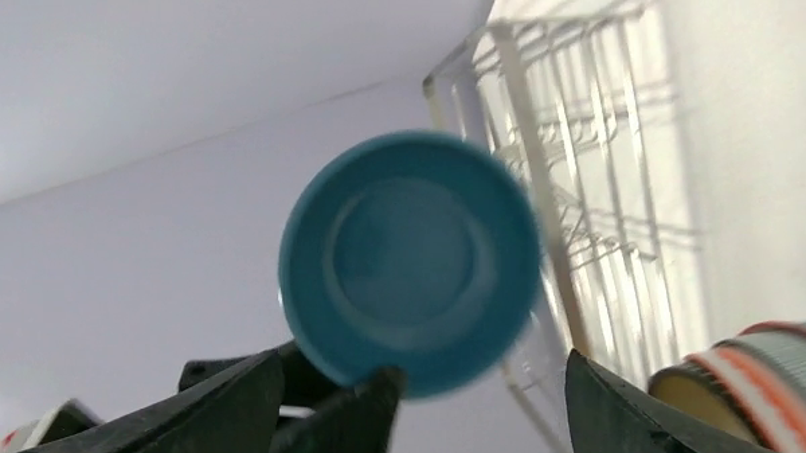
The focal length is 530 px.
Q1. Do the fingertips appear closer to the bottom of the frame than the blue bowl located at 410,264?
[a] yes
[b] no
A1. a

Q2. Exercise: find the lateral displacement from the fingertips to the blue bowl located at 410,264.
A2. Left 1.0 cm.

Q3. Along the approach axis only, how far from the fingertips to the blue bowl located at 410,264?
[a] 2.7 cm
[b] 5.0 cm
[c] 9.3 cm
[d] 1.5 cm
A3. c

